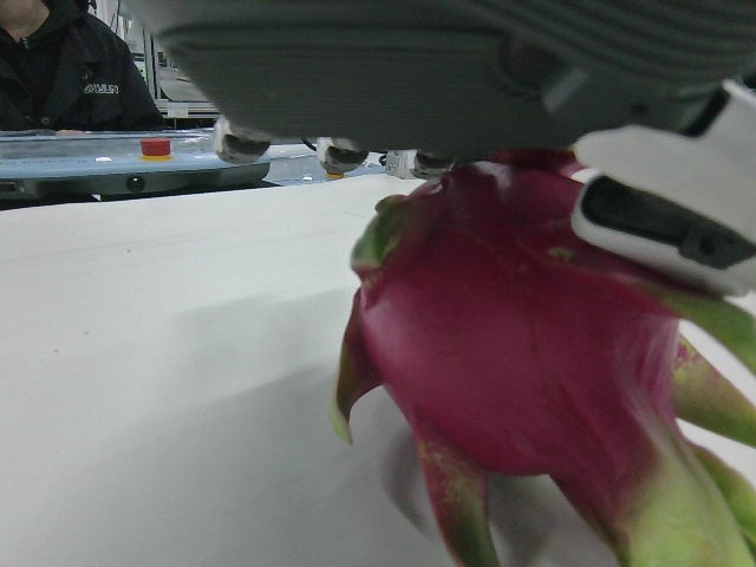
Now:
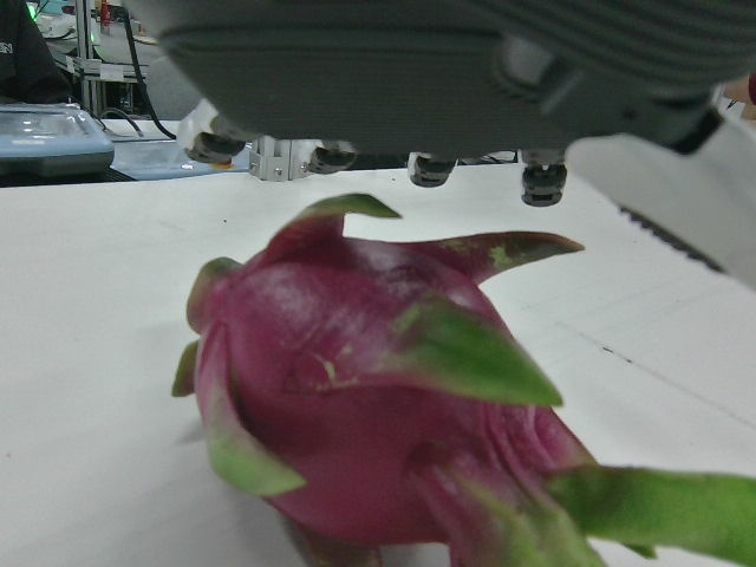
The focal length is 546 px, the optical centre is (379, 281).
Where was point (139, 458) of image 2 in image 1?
hidden
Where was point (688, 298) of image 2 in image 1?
out of view
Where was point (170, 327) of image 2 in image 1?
hidden
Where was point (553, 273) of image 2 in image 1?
hidden
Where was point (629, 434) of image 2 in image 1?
out of view
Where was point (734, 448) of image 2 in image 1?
out of view
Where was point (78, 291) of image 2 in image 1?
[326, 259]
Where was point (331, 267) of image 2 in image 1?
hidden
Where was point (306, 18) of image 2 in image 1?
on the gripper
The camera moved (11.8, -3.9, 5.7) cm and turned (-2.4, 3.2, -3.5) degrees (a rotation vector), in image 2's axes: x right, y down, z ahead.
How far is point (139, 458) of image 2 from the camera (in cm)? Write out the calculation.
In image 1: hidden, so can't triangulate
Estimated depth ≈ 21.0 cm
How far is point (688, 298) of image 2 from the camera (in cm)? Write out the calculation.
In image 1: out of view, so can't triangulate
Estimated depth ≈ 45.3 cm
